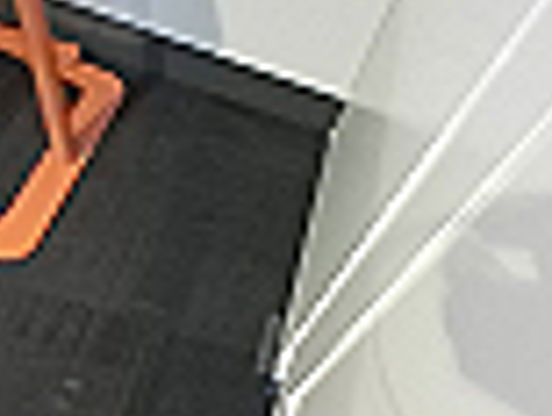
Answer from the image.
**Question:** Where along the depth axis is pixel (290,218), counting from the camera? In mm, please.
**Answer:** That's 1183 millimetres.

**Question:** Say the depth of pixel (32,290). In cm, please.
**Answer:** It's 100.3 centimetres away.

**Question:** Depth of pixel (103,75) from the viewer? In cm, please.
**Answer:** Roughly 124.6 centimetres.

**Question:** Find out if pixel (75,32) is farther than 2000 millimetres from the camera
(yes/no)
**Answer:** no

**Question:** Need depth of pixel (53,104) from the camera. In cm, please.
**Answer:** That's 99.8 centimetres.

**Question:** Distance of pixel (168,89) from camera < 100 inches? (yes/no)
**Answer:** yes

